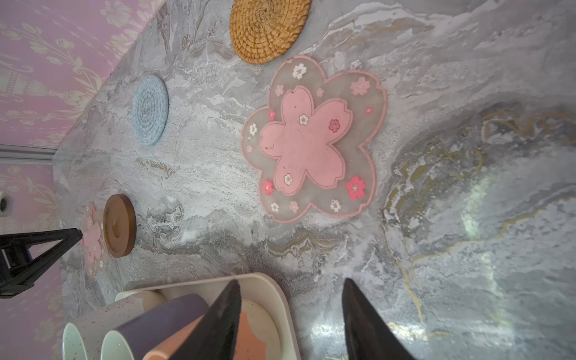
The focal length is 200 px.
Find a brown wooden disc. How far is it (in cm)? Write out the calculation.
Pixel: (118, 210)
Edges: (118, 194), (121, 256)
Size in pixels = sqrt((121 - 118)**2 + (256 - 194)**2) = 62 px
Physical size ~ 10.7 cm
Depth = focal length * physical size / size in pixels = 200 * 10.7 / 62 = 34.5 cm
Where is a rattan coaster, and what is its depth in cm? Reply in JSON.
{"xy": [267, 23], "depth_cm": 21.6}
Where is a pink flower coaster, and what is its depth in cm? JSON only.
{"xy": [307, 136], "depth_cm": 19.4}
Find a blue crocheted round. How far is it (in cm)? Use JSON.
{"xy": [151, 98], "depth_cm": 32.8}
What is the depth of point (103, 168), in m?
0.434
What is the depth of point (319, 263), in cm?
18.9
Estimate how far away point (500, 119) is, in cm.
12.9
